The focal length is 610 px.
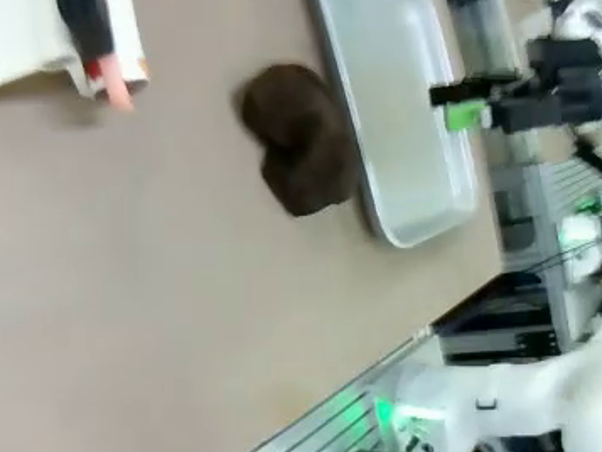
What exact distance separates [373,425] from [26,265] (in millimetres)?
671

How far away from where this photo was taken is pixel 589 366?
2.599 ft

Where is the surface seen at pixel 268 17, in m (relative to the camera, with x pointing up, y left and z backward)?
(0.227, 0.034, -0.639)

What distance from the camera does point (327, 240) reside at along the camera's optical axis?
0.661m

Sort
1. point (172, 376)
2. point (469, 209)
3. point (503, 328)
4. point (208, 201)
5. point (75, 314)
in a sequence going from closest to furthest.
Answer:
1. point (75, 314)
2. point (172, 376)
3. point (208, 201)
4. point (469, 209)
5. point (503, 328)

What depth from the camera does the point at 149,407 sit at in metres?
0.453

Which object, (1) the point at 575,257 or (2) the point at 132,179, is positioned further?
(1) the point at 575,257

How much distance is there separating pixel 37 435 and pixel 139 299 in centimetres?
13.5

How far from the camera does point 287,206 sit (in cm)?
60.8

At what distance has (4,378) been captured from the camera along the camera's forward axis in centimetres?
36.7

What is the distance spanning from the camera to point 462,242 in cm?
91.7

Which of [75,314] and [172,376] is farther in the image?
[172,376]

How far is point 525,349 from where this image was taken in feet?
6.881

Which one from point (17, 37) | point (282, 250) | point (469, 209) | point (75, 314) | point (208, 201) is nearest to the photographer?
point (17, 37)

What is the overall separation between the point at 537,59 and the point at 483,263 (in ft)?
1.601

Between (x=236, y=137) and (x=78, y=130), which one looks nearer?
(x=78, y=130)

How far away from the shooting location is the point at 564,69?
0.528 metres

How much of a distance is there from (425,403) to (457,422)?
6.0 cm

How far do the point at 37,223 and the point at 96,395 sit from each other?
0.436ft

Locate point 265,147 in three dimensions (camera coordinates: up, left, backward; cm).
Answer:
(7.8, 3.5, -60.3)

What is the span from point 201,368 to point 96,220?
0.504 feet

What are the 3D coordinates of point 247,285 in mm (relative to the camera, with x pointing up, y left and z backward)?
(-54, 49, -556)

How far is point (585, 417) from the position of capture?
0.720 metres
